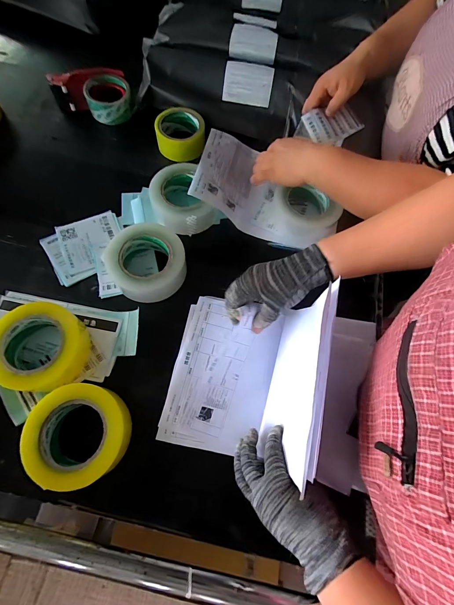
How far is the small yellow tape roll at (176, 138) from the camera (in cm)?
61.0
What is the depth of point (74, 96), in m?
0.598
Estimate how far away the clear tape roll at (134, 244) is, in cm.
48.7
